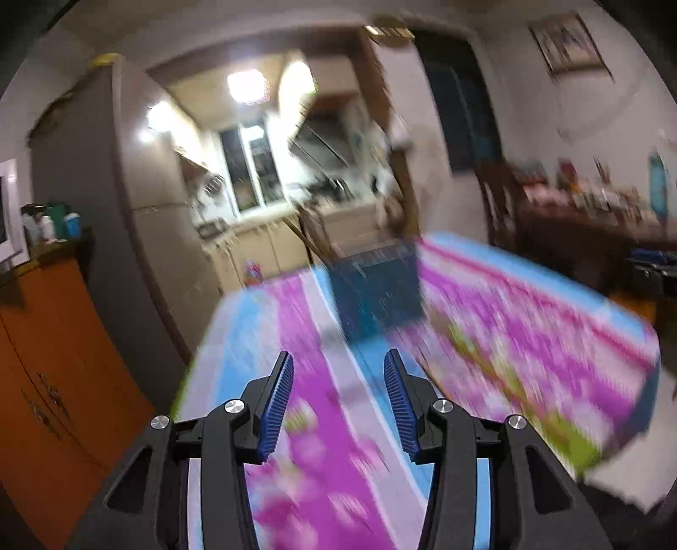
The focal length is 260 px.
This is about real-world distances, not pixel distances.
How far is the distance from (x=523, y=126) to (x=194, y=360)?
109.09 inches

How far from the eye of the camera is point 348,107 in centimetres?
189.1

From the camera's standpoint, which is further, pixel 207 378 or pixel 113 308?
pixel 113 308

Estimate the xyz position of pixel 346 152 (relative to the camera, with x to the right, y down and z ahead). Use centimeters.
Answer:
(8.3, -130.2, 226.0)

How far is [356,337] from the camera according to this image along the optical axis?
41.7 centimetres

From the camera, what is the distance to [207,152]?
293.2cm

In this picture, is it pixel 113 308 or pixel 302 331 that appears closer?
pixel 302 331

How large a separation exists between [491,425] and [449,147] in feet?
6.740

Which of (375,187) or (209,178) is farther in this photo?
(209,178)

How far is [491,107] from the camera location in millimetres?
1664

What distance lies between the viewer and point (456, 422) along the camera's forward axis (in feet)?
0.212

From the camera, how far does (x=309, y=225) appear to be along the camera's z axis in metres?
2.365

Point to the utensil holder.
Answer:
[377,292]

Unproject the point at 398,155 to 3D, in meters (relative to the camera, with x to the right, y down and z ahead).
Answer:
(0.397, -0.870, 1.517)

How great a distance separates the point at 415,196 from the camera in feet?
5.220

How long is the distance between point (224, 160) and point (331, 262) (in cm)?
361.6

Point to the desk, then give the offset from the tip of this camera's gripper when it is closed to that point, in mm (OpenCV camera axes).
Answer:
(296, 322), offset (-85, 36, 404)

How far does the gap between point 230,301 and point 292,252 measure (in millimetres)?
2565

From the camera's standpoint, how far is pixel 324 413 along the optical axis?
29.9 cm
